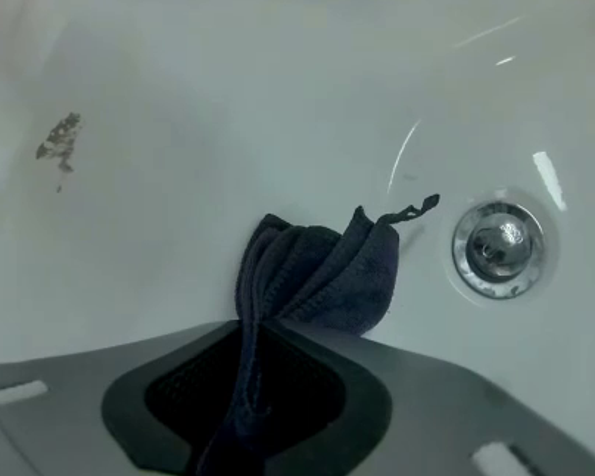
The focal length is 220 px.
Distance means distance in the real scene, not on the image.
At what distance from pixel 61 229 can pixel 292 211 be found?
0.137m

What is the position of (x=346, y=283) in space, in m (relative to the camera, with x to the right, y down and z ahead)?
(0.028, 0.026, 0.127)

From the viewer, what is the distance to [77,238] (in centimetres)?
8.5

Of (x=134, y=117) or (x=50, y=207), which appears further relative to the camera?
(x=134, y=117)

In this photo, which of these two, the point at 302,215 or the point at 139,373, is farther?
the point at 302,215

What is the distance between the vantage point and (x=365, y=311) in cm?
13.2

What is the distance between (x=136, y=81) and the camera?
0.097 meters

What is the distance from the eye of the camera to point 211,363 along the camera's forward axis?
81mm

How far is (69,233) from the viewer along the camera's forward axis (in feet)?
0.272

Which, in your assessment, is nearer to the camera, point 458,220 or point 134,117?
point 134,117

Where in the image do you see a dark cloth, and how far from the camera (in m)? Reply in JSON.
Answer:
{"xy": [324, 274], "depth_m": 0.125}

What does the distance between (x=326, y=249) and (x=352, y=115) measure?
98mm

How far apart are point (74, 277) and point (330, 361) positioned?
0.130m

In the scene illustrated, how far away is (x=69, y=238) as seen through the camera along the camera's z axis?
0.272ft

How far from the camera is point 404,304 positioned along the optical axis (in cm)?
14.0

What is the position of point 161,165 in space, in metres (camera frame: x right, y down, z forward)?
(-0.078, -0.041, 0.108)

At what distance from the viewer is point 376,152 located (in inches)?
6.02

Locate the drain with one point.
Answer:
[498, 246]

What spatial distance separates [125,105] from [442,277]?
23.7 centimetres
